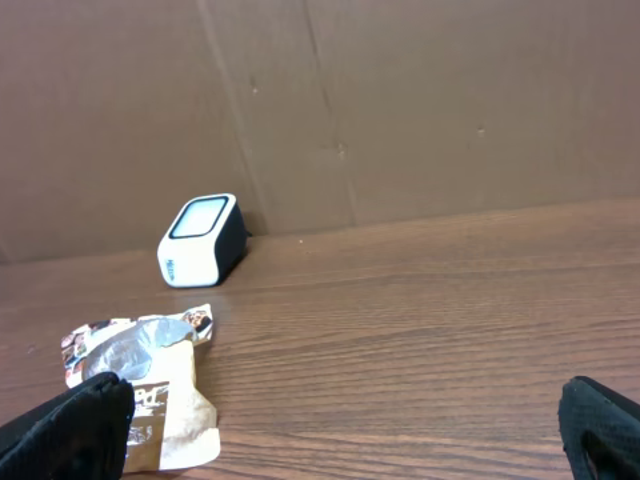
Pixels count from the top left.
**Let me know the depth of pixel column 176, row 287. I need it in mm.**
607 mm.

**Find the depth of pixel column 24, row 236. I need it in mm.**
901 mm.

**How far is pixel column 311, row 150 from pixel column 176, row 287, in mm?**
268 mm.

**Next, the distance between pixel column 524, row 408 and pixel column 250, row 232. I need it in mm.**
521 mm.

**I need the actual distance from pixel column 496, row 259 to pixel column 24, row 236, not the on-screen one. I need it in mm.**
892 mm.

